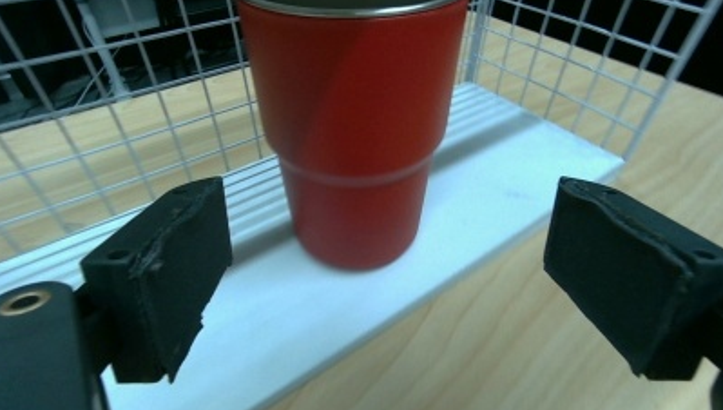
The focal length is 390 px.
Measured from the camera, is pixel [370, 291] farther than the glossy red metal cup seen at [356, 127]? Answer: Yes.
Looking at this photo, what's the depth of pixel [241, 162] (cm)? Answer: 30.8 cm.
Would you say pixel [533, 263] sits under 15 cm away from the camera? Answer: No.
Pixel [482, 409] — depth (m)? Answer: 0.177 m.
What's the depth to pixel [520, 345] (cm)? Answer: 19.9 cm.
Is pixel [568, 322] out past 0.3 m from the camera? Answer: No.
